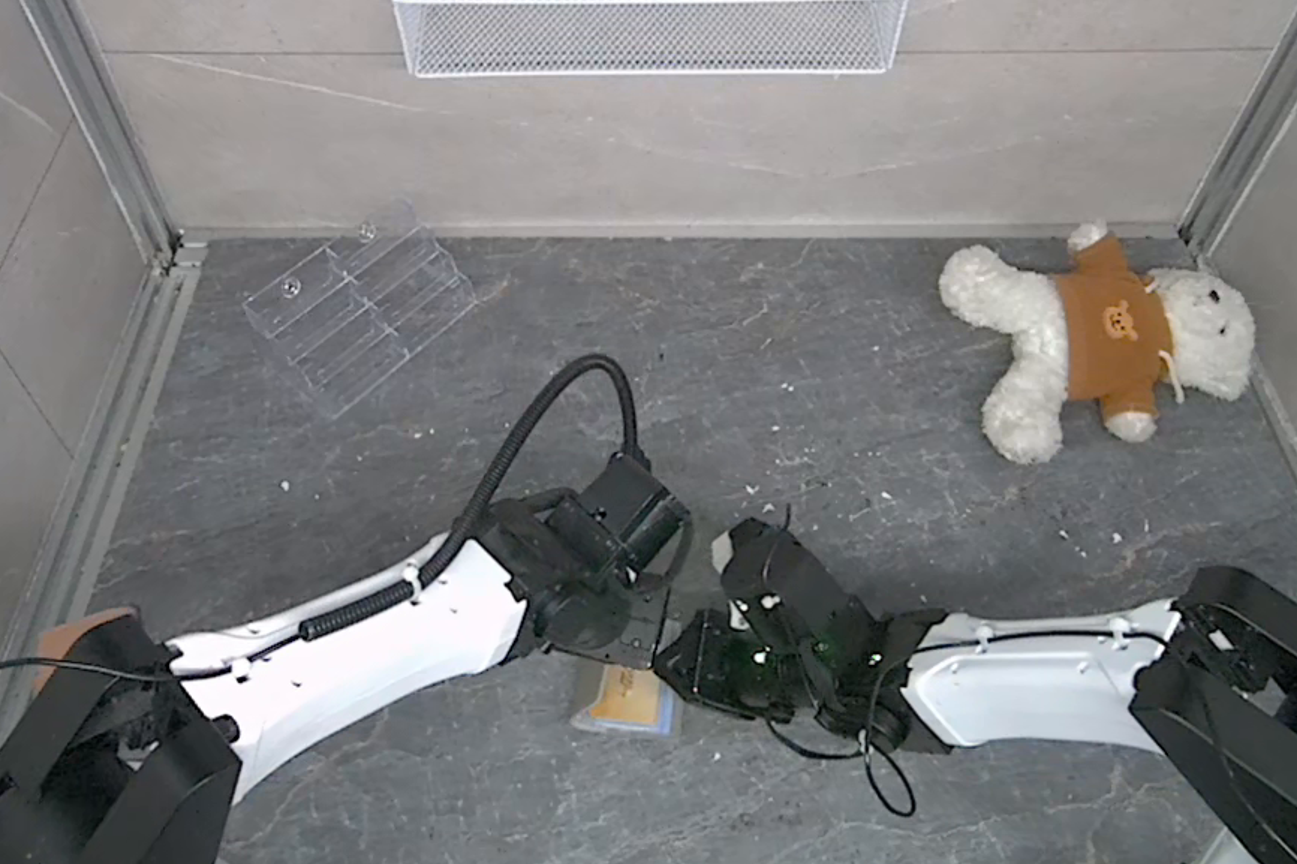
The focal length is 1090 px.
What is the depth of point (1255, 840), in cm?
48.8
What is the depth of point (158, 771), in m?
0.426
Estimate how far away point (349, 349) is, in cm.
109.9
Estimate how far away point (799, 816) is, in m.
0.837
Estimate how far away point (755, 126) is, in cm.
115.8
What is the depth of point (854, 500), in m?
1.016
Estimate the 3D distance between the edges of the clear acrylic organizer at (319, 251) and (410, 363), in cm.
14.3
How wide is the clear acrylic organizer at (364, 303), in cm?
19.6
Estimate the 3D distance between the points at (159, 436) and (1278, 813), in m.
0.956
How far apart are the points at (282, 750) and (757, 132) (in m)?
0.844
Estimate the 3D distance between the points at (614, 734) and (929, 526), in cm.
34.5
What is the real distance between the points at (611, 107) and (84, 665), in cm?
81.0
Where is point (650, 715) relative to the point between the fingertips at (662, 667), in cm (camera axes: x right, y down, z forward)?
-1.0, 3.2, -2.1
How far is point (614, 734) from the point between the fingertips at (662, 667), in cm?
6.5
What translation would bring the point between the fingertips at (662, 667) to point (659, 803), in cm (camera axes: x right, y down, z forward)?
-0.4, 9.1, -4.8
